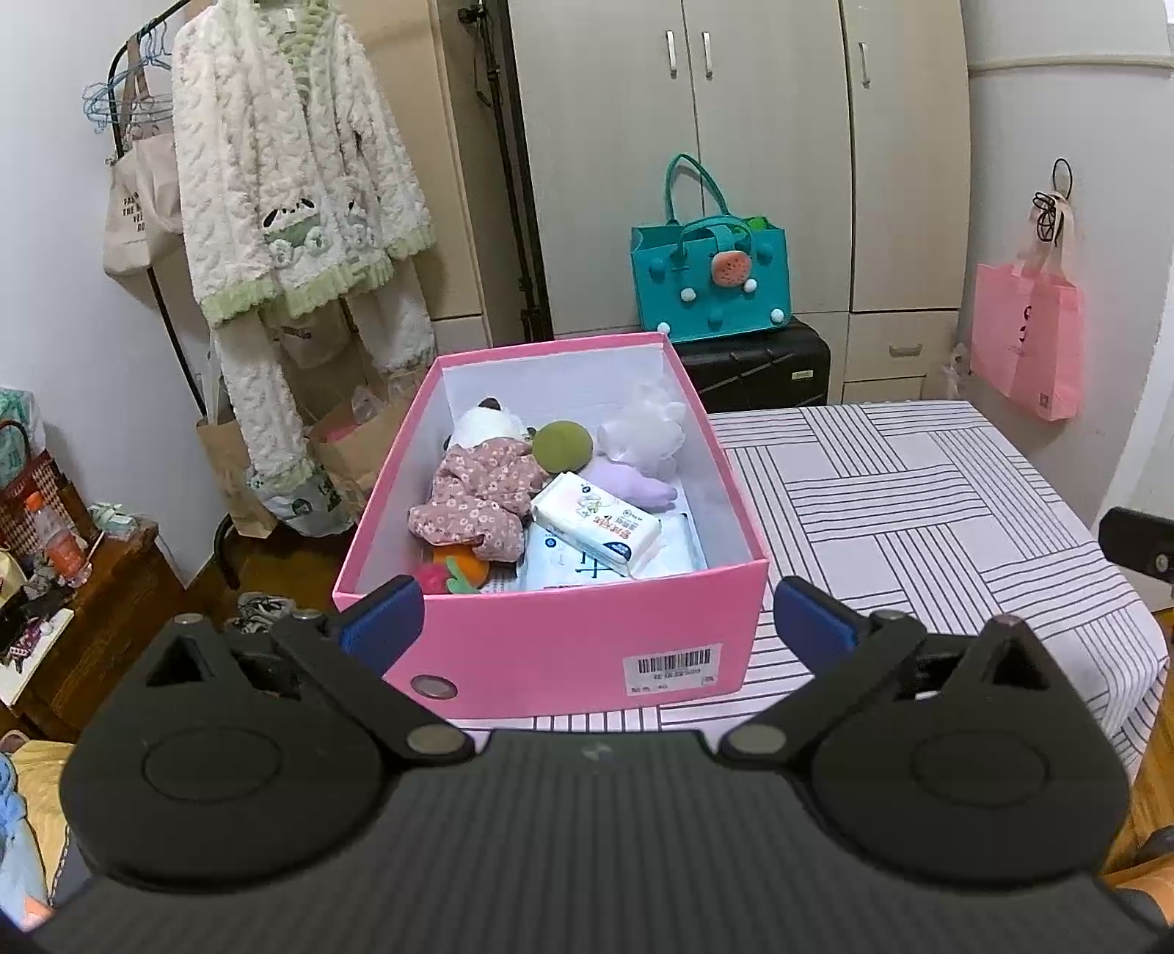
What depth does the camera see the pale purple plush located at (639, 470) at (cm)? Looks like 43.1 centimeters.
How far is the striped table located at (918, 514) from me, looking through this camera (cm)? Somewhere near 39.9 centimeters.
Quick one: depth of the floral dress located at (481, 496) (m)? Looks like 0.378 meters.
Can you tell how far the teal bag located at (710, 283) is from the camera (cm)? Close to 97.5 centimeters.
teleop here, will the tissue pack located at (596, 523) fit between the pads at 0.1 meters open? yes
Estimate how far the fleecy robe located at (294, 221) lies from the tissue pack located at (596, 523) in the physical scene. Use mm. approx 773 millimeters
